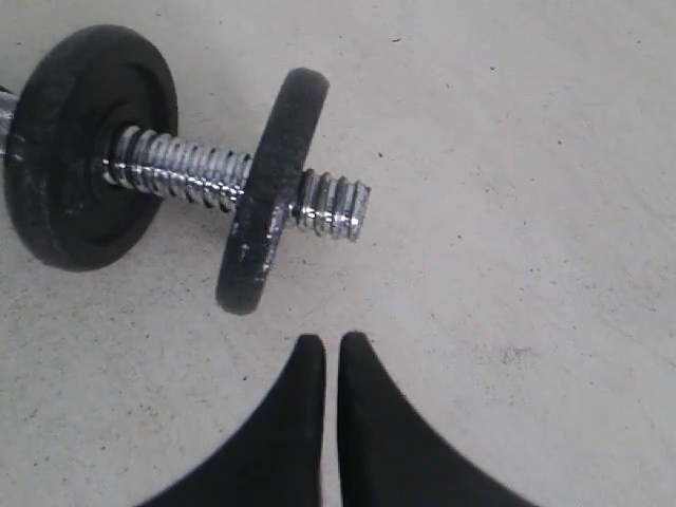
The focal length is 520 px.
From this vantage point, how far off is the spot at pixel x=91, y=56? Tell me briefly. Maybe 16.3 cm.
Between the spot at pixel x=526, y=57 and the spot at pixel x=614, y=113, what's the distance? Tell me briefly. Close to 5.2 cm.
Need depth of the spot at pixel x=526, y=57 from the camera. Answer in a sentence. That's 27.6 cm.
